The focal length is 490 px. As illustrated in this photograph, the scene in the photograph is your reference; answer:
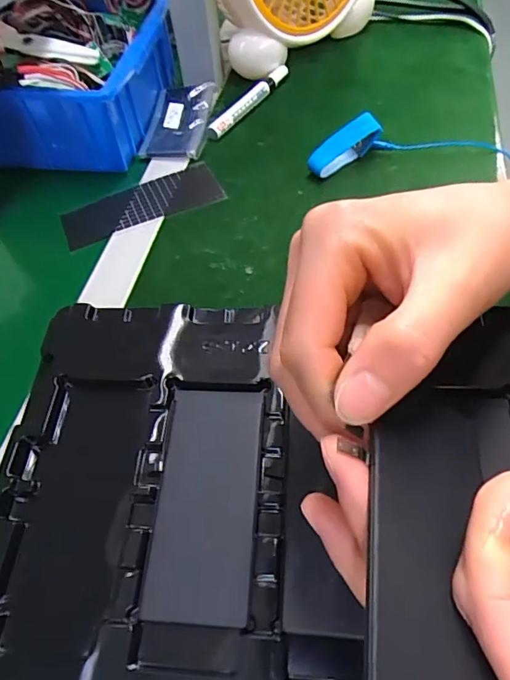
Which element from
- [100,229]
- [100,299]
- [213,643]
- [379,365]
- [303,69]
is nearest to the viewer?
[379,365]

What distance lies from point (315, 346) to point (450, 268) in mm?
49

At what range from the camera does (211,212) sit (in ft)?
1.45

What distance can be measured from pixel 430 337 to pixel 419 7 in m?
0.65

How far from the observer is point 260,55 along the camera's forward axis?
0.54m

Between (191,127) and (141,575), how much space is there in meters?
0.43

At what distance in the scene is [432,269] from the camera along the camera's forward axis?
153 millimetres

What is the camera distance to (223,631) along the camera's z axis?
0.20 meters

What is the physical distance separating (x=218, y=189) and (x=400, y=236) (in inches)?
12.76

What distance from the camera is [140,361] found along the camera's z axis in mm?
273

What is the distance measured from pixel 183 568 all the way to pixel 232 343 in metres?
0.12

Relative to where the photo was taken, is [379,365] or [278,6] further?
[278,6]

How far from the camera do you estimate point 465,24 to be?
0.59 metres

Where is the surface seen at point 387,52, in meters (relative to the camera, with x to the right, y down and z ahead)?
(0.160, -0.346, 0.586)

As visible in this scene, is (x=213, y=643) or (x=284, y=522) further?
(x=284, y=522)

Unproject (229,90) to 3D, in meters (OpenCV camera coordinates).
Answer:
(-0.029, -0.281, 0.548)

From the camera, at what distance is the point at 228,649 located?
0.20 metres

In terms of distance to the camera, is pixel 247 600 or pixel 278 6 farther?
pixel 278 6

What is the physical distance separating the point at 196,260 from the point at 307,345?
27.1 centimetres

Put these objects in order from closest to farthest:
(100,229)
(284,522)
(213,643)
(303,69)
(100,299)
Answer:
(213,643)
(284,522)
(100,299)
(100,229)
(303,69)

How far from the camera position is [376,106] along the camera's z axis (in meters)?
0.51

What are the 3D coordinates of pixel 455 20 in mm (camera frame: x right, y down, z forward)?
(247, -394, 599)

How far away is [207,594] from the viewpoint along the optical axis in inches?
8.39
